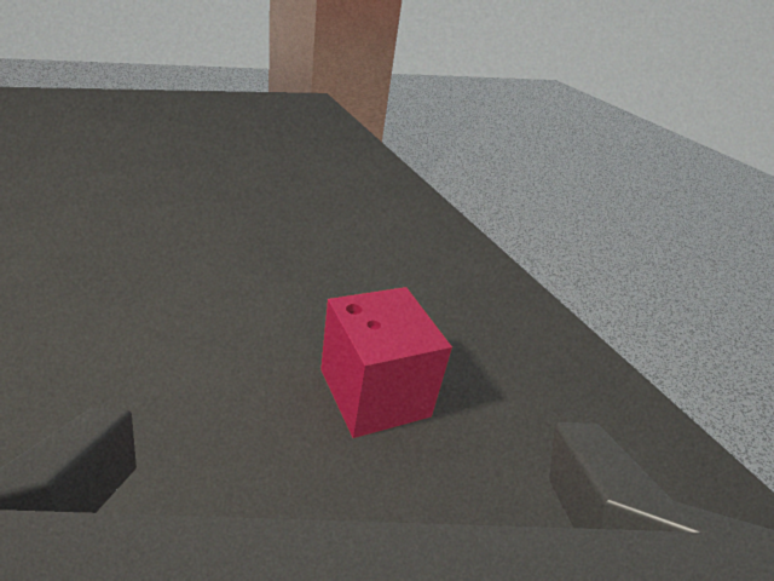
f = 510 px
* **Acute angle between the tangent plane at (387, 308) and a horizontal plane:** 0°
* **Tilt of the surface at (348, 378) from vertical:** 0°
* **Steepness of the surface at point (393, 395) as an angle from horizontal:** 90°
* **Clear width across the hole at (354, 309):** 1.0 centimeters
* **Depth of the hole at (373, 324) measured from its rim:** 0.4 centimeters
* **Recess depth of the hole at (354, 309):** 0.7 centimeters
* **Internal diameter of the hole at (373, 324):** 0.9 centimeters
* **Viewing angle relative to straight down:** 55°
